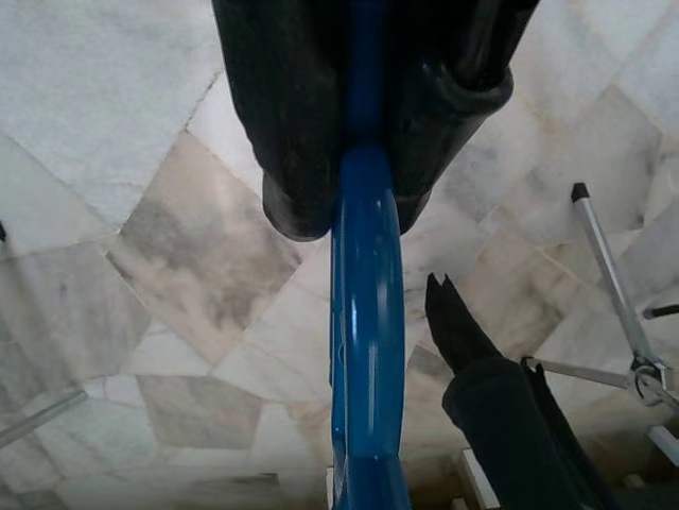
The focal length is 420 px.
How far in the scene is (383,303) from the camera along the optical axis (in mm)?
63

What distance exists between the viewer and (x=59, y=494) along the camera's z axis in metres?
1.091

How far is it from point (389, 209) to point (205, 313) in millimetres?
848

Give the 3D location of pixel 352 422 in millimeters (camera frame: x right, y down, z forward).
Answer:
(2, 26, 68)

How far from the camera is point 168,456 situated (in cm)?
106.7

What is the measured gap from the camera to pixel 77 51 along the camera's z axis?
60.9 centimetres

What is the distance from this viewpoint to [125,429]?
0.997 metres

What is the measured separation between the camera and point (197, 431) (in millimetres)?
1035

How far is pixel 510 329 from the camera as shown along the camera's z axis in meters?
0.992

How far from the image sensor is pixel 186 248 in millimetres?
777

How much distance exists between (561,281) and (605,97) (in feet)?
1.274

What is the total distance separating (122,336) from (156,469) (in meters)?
0.450

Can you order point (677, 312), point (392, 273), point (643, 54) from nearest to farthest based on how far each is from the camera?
point (392, 273) < point (643, 54) < point (677, 312)

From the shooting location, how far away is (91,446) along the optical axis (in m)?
1.012

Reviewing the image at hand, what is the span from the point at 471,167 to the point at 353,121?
752 mm

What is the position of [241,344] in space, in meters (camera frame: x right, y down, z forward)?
(-0.211, 0.179, 0.908)

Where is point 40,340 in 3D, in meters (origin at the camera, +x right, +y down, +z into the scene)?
(-0.603, 0.159, 0.843)

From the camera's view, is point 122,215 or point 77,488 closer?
point 122,215

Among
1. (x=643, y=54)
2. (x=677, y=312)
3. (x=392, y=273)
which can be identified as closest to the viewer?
(x=392, y=273)

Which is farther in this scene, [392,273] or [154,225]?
[154,225]

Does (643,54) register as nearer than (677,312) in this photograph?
Yes

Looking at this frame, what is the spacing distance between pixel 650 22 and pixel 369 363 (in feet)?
2.919

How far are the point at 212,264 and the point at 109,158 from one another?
24.8 centimetres
